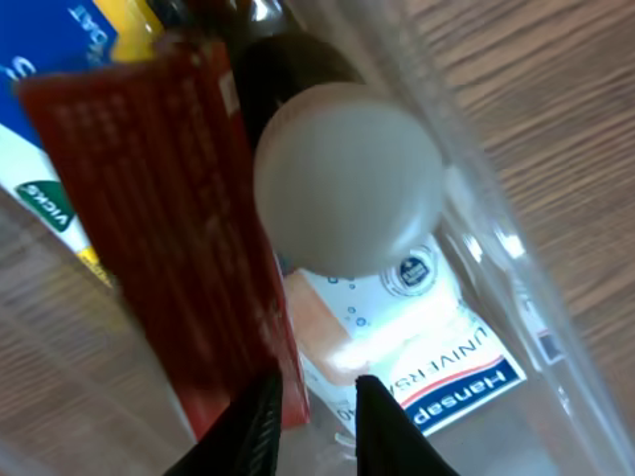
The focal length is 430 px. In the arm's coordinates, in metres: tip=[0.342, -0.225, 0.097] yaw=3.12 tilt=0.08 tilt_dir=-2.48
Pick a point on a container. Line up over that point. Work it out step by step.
Container: pixel (31, 394)
Where the gripper would land: (303, 268)
Gap right in the picture: about -0.141 m
Gap up in the picture: about -0.093 m
Picture right, in the arm's axes = (cos(yaw), sin(yaw)) = (cos(3.12), sin(3.12)) = (-1.000, 0.022)
Picture up, in the arm's axes = (-sin(yaw), cos(yaw)) = (-0.022, -1.000)
Move = gap right * picture right + gap up * picture up = -0.141 * (-1.000, 0.022) + (-0.093) * (-0.022, -1.000) = (0.143, 0.090) m
Target = tip + move = (0.342, -0.225) + (0.143, 0.090) = (0.485, -0.135) m
Length of the move = sqrt(0.143^2 + 0.090^2) = 0.169 m
Lined up before moving (within 0.02 m)? 0.169 >= 0.02, so no
